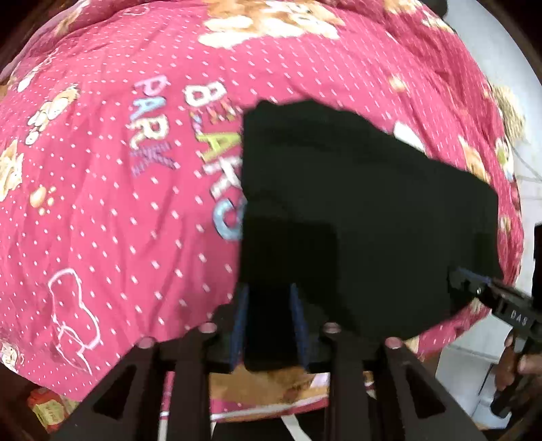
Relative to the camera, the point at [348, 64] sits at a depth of 19.0 cm.
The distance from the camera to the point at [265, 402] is 17.2 cm.
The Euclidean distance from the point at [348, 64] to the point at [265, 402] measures 41.9 cm.
